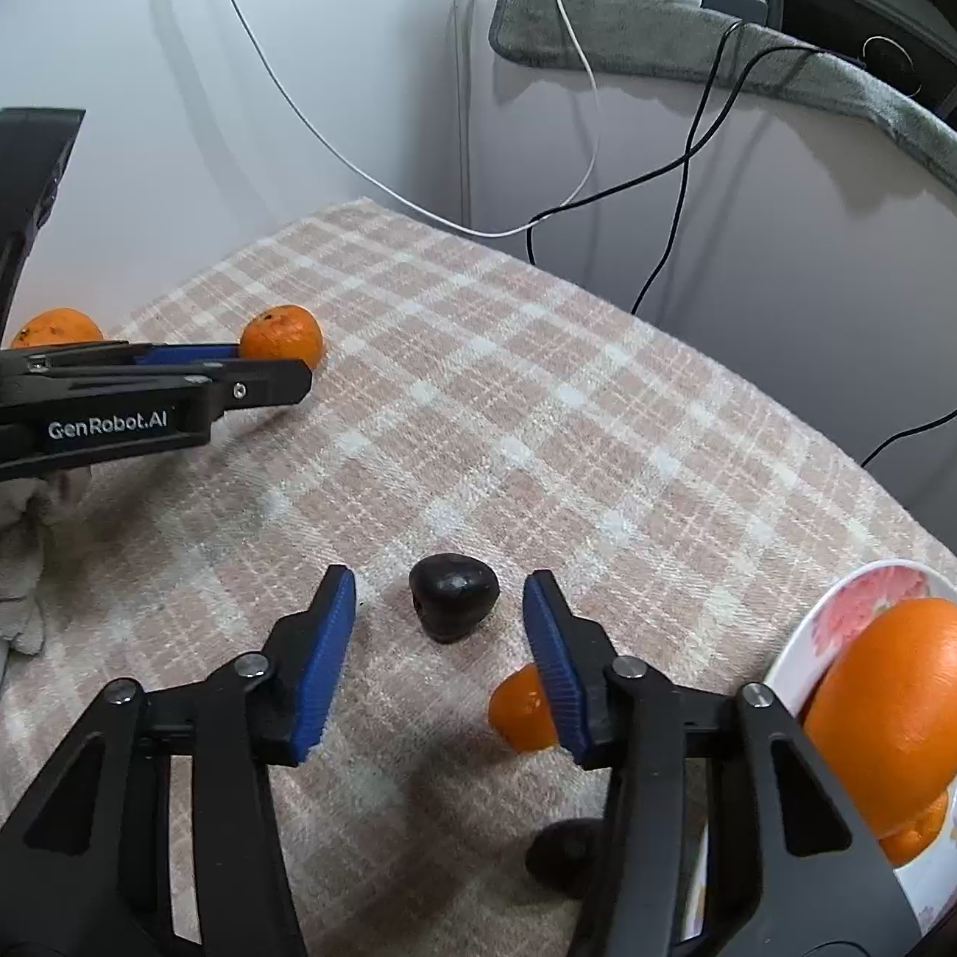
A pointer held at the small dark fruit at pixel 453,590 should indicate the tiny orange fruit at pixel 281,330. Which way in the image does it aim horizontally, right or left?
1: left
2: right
1
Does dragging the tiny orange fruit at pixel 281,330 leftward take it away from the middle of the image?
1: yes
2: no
1
